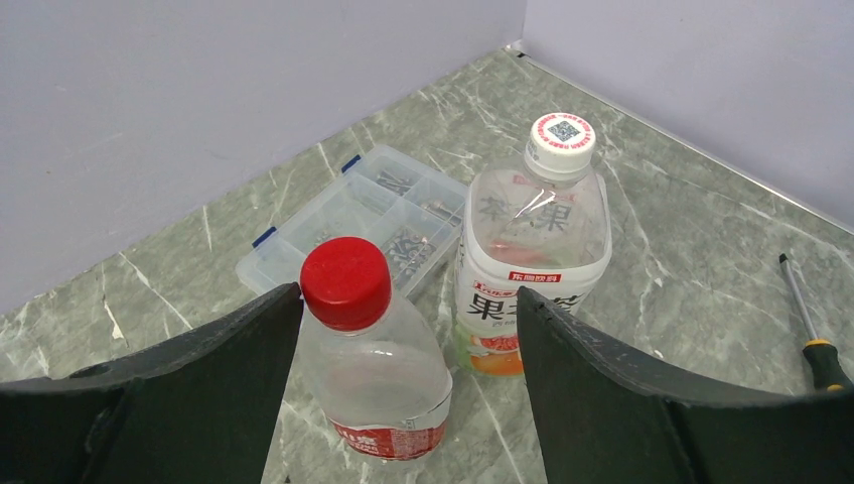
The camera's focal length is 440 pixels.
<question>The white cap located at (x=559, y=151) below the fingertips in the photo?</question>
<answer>No.</answer>
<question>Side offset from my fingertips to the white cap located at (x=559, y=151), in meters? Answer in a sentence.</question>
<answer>Lining my fingers up with the white cap located at (x=559, y=151) takes a sideways move of 0.064 m right.</answer>
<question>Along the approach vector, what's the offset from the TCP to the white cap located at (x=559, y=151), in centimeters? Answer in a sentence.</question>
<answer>Along the tool axis, the white cap located at (x=559, y=151) sits beyond the tool tip by 7.2 cm.</answer>
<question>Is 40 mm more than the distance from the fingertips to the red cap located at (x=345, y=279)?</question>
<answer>yes</answer>
